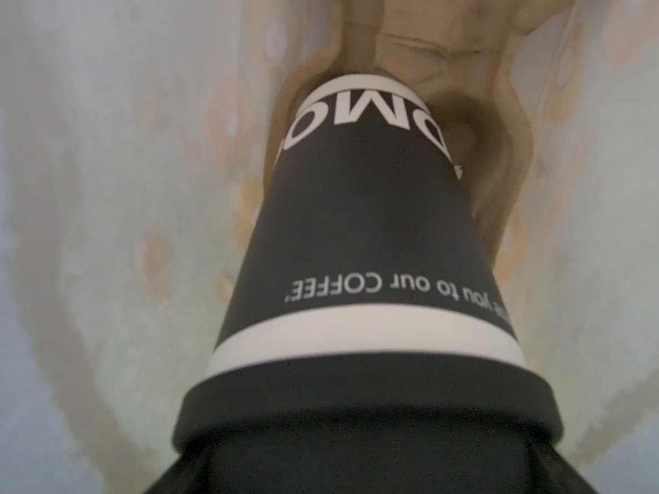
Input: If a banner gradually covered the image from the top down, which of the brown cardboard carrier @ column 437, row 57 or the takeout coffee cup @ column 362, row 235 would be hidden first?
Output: the brown cardboard carrier
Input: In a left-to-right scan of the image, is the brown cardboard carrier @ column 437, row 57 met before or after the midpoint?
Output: after
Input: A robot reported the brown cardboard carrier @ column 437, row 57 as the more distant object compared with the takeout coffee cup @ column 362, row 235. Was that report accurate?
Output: yes
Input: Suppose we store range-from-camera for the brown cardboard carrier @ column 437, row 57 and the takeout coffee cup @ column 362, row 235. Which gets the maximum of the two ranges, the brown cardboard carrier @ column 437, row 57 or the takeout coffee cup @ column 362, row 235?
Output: the brown cardboard carrier
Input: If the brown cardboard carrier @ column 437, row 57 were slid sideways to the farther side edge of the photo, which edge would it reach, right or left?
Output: left
